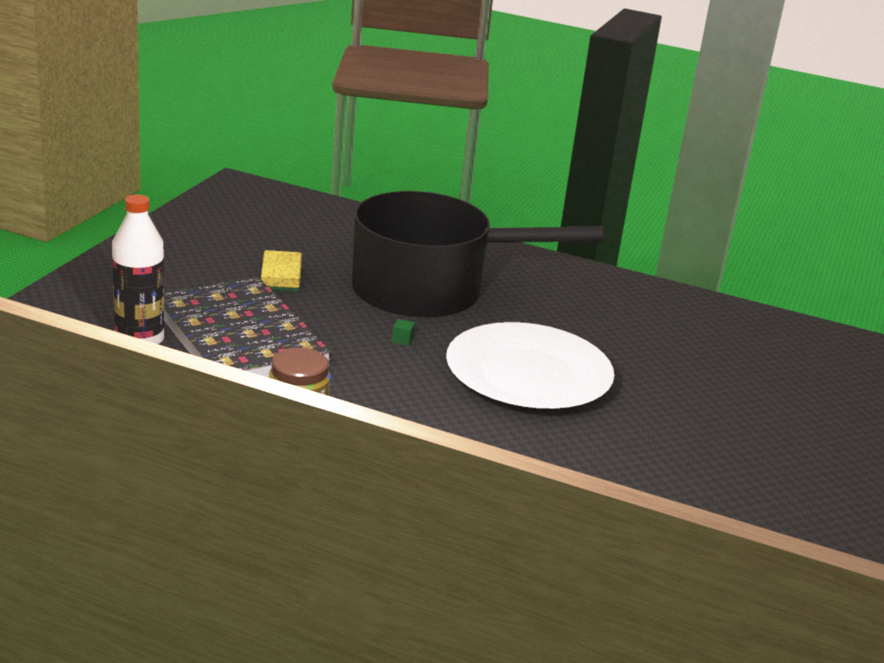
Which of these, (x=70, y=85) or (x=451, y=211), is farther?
(x=70, y=85)

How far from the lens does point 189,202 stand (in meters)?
2.126

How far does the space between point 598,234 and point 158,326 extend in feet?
2.074

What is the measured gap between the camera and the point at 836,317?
3618mm

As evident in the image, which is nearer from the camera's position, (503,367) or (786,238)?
(503,367)

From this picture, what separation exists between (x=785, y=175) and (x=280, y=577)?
12.406ft

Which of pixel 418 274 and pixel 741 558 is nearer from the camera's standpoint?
pixel 741 558

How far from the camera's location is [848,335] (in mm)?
1934

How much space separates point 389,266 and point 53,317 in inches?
28.44

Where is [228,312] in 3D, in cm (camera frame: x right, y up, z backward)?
(-29.5, 2.7, -175.8)

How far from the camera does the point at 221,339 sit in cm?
169.0

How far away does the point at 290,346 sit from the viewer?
1.691 meters

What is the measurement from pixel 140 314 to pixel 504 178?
274.8 centimetres

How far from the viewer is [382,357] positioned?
1.736 metres

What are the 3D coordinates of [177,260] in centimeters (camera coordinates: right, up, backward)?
(-40.2, 10.8, -193.4)

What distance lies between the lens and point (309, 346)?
169.6 cm

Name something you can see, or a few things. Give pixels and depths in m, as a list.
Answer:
- bottle (138, 274): 1.642 m
- block (403, 331): 1.764 m

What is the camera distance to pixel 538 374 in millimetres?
1730
